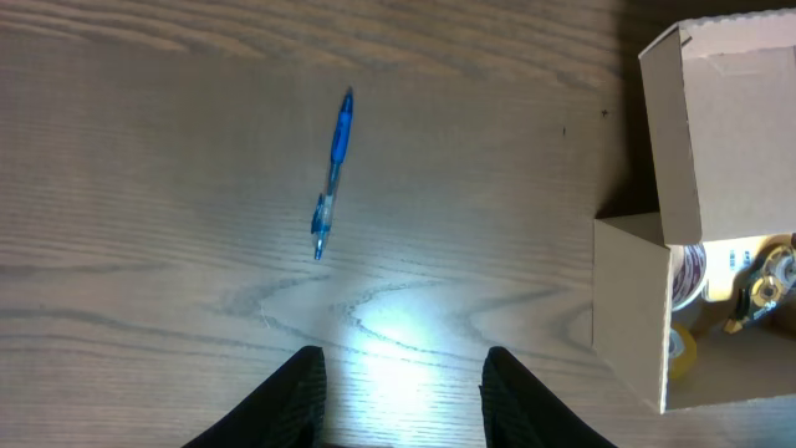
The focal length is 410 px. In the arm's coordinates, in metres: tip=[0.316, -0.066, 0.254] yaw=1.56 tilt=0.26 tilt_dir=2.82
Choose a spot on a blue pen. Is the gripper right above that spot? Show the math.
Blue pen: pixel (321, 218)
Where the gripper would land: (374, 200)
Offset right in the picture ≈ -0.046 m
Offset up in the picture ≈ -0.014 m
Picture right, in the arm's axes = (cos(yaw), sin(yaw)) = (cos(1.56), sin(1.56)) = (0.011, 1.000)
Picture up, in the arm's axes = (-sin(yaw), cos(yaw)) = (-1.000, 0.011)
Move = offset right × picture right + offset up × picture up = -0.046 × (0.011, 1.000) + (-0.014) × (-1.000, 0.011) = (0.013, -0.046) m
Goal = tip + move = (0.316, -0.066) + (0.013, -0.046) = (0.329, -0.112) m
Length of the move = √(0.013² + (-0.046)²) = 0.048 m
Lined up (within 0.02 m)? 0.048 ≥ 0.02, so no
